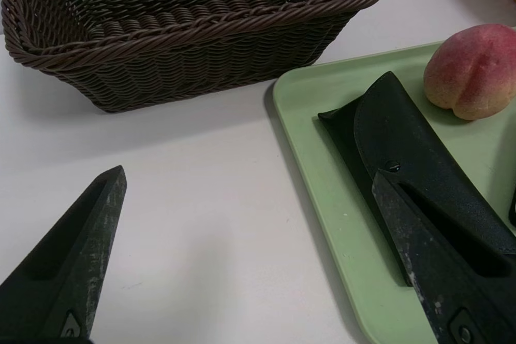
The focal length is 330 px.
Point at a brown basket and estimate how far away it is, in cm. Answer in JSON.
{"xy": [143, 52], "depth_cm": 24.0}
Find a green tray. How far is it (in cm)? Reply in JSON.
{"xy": [316, 88], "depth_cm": 33.1}
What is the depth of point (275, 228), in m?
0.266
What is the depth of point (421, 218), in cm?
9.2
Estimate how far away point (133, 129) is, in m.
0.323
